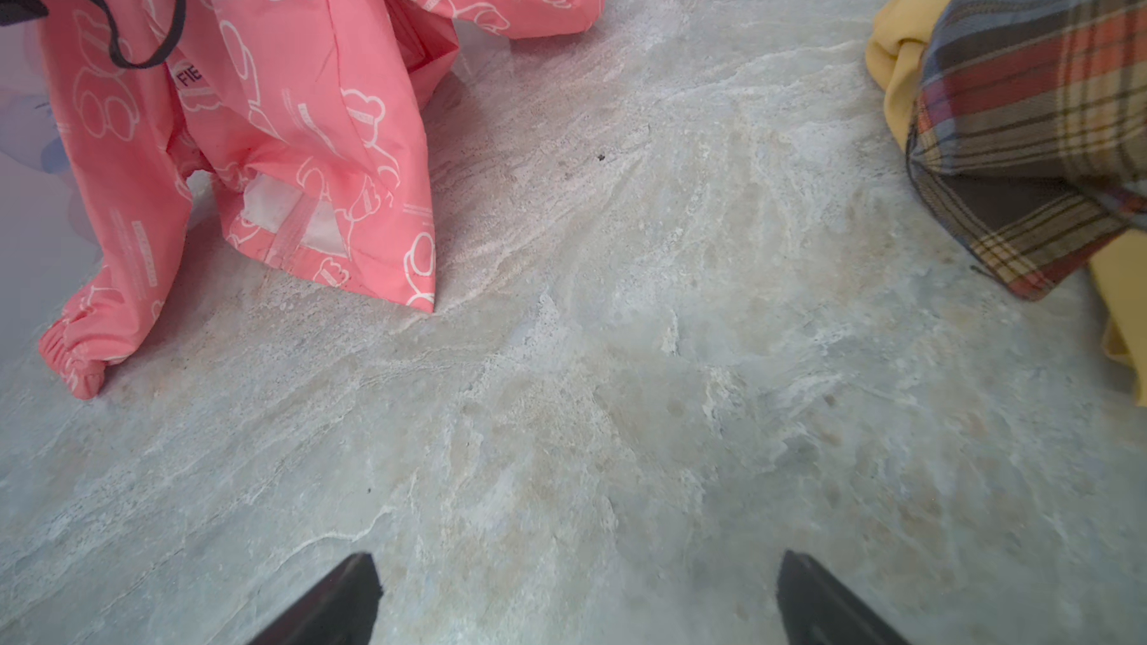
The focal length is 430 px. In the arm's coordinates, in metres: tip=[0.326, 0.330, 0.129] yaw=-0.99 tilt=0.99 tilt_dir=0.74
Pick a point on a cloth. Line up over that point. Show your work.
Cloth: pixel (281, 101)
Where the gripper would land: (633, 579)
Gap right in the picture ≈ -0.179 m
Gap up in the picture ≈ 0.236 m
Picture right, in the arm's axes = (cos(yaw), sin(yaw)) = (cos(-0.99), sin(-0.99)) = (0.549, -0.836)
Picture up, in the arm's axes = (-sin(yaw), cos(yaw)) = (0.836, 0.549)
Move = gap right * picture right + gap up * picture up = -0.179 * (0.549, -0.836) + 0.236 * (0.836, 0.549) = (0.099, 0.279) m
Target = tip + move = (0.326, 0.330) + (0.099, 0.279) = (0.425, 0.609) m
Length of the move = sqrt(0.099^2 + 0.279^2) = 0.296 m
Lined up already (within 0.02 m)? 0.296 >= 0.02, so no
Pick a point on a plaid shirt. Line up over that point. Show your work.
Plaid shirt: pixel (1065, 141)
Where the gripper would land: (633, 579)
Gap right in the picture ≈ 0.178 m
Gap up in the picture ≈ 0.131 m
Picture right, in the arm's axes = (cos(yaw), sin(yaw)) = (cos(-0.99), sin(-0.99)) = (0.549, -0.836)
Picture up, in the arm's axes = (-sin(yaw), cos(yaw)) = (0.836, 0.549)
Move = gap right * picture right + gap up * picture up = 0.178 * (0.549, -0.836) + 0.131 * (0.836, 0.549) = (0.207, -0.077) m
Target = tip + move = (0.326, 0.330) + (0.207, -0.077) = (0.533, 0.253) m
Length of the move = sqrt(0.207^2 + (-0.077)^2) = 0.221 m
Lined up already (within 0.02 m)? 0.221 >= 0.02, so no
